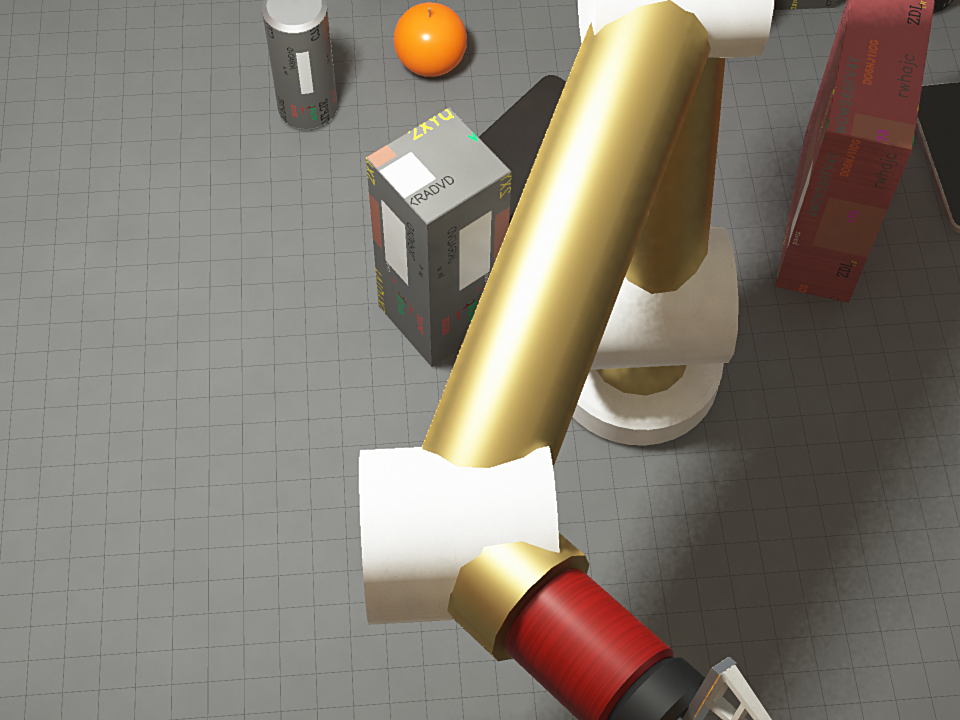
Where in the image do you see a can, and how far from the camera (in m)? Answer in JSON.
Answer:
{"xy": [301, 61], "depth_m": 1.292}

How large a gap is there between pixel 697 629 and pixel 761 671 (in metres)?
0.06

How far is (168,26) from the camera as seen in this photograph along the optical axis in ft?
4.70

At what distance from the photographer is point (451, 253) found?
1.14m

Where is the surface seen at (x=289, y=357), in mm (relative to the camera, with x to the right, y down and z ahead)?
(-154, -2, 1260)

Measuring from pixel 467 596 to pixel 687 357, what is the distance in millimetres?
335

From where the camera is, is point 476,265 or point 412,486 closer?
point 412,486

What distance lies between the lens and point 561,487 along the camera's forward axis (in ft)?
3.96

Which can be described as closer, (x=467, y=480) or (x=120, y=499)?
(x=467, y=480)

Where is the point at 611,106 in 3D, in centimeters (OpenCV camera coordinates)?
(8.0, -15.3, 94.1)

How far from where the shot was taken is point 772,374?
4.126 feet

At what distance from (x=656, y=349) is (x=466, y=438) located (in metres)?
0.27

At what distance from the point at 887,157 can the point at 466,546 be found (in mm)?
467

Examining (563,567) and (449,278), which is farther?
(449,278)

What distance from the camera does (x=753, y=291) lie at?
51.05 inches

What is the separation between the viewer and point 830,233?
1.22m

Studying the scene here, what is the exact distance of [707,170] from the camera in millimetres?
1060

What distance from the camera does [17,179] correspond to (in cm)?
134.5
